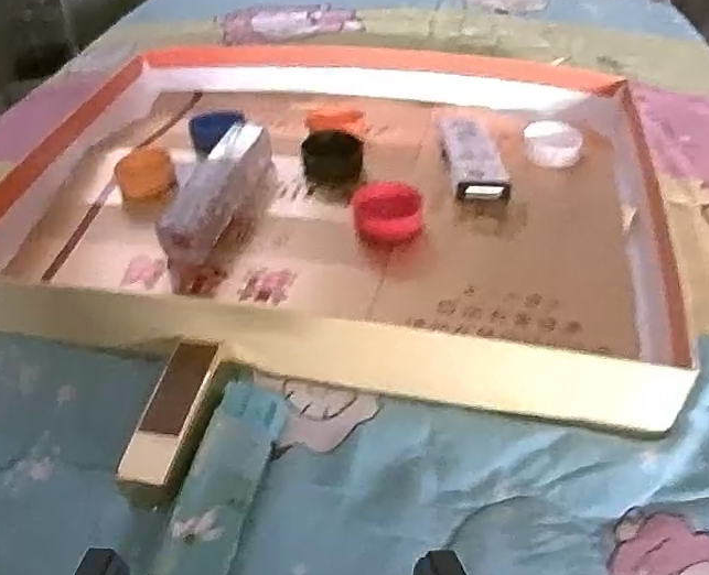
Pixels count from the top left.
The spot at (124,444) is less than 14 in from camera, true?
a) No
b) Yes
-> b
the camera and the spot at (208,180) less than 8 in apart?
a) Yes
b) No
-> b
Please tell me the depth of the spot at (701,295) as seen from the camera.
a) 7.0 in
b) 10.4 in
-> b
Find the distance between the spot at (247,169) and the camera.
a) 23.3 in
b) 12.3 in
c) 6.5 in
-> b
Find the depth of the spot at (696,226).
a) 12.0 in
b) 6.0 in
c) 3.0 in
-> a
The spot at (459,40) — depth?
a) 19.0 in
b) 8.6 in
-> a
